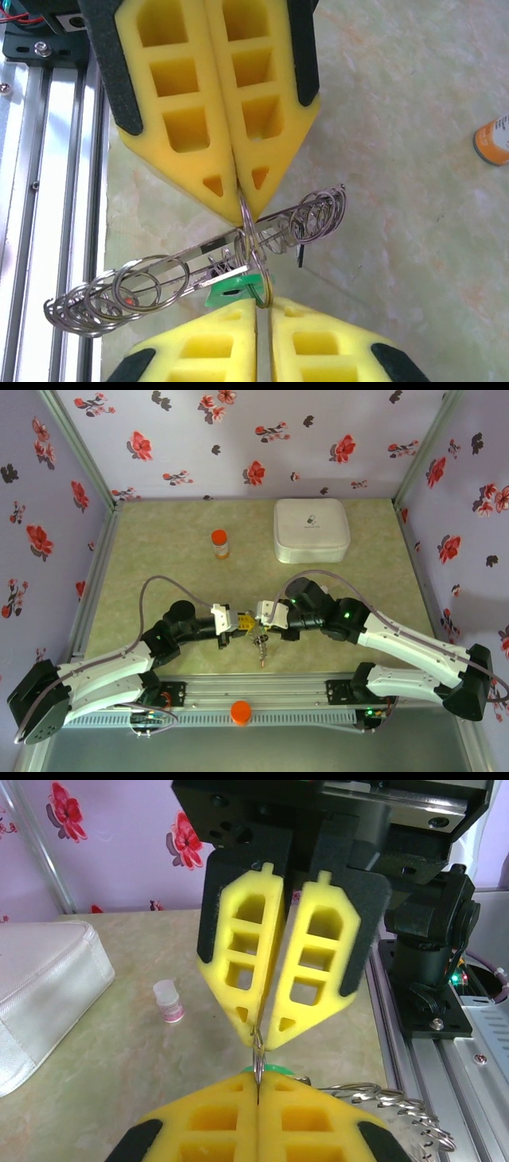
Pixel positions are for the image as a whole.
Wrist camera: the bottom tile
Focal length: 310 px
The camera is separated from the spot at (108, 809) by sixty-seven centimetres.
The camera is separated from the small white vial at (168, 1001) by thirty-eight centimetres.
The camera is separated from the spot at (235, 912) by eleven centimetres.
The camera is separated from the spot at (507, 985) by thirty-eight centimetres.
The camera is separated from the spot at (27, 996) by thirty-five centimetres.
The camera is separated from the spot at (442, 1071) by thirty centimetres.
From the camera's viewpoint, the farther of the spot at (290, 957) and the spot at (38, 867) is the spot at (38, 867).
